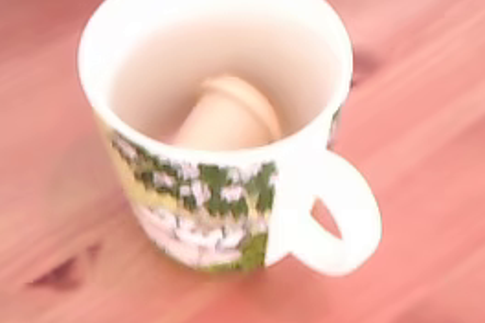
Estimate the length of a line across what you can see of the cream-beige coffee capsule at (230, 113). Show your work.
True span ≈ 3.2 cm
Endpoints: (188, 113), (276, 113)
Span in pixels = 276 − 188 = 88 px
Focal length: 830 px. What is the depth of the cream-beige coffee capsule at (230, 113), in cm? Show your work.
Distance from the camera = focal length × true span / span in pixels = 830 × 3.2 / 88 = 30.2 cm
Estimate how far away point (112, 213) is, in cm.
31.5
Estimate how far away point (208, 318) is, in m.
0.297
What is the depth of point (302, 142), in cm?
24.3
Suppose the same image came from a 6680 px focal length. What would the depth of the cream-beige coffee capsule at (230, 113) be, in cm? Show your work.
Distance from the camera = focal length × true span / span in pixels = 6680 × 3.2 / 88 = 242.9 cm
